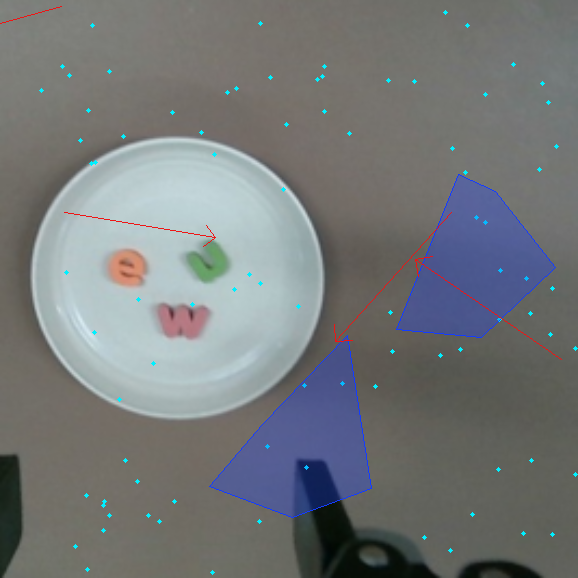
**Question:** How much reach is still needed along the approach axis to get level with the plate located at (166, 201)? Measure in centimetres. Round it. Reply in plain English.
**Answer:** Roughly 29 centimeters.

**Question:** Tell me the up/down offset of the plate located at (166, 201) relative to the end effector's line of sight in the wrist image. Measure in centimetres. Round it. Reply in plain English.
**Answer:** Jog 6 centimeters up.

